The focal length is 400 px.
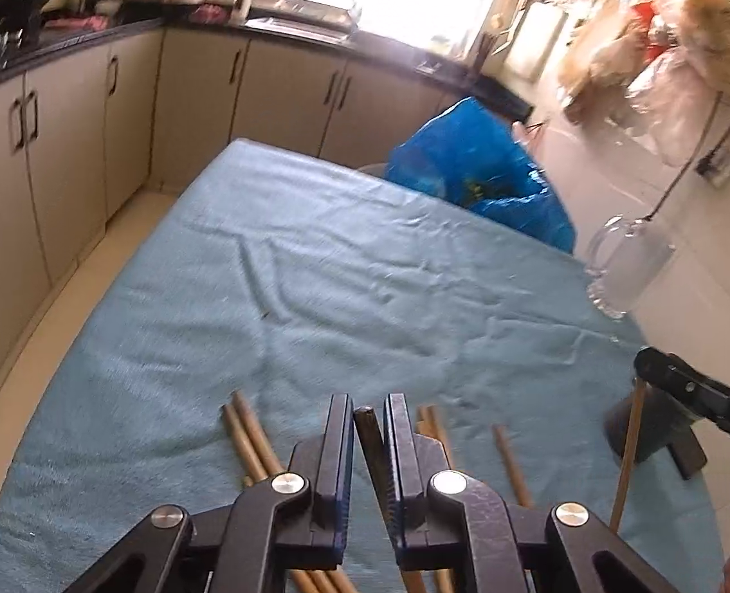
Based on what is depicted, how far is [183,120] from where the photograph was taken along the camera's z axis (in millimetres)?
1366

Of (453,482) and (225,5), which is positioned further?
(225,5)

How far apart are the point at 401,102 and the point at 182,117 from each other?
864 mm

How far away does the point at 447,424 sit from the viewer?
30.0 centimetres

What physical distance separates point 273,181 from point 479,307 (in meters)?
0.295

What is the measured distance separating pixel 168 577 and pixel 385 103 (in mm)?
1500

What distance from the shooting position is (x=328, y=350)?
316 millimetres

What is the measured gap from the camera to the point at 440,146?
2.515 feet

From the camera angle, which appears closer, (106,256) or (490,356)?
(490,356)

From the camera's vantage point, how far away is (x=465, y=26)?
1.595m

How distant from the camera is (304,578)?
0.179 m

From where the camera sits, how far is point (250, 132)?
141.4 cm

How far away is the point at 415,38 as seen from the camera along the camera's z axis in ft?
5.472

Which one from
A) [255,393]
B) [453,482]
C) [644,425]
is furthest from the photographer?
[644,425]

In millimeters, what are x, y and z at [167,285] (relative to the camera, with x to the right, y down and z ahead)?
(-166, -10, 303)

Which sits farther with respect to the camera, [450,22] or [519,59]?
[450,22]

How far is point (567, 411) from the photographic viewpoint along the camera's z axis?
35.4cm

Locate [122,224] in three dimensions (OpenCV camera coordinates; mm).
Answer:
(-976, -295, 1359)

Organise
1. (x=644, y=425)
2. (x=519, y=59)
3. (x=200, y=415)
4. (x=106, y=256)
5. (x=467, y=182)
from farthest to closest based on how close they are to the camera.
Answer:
(x=519, y=59), (x=106, y=256), (x=467, y=182), (x=644, y=425), (x=200, y=415)

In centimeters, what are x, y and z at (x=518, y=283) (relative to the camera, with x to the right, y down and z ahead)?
(20.4, -1.7, 49.9)

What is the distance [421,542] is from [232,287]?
0.973ft

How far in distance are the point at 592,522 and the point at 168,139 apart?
1757mm

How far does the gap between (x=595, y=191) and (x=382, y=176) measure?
58.3cm
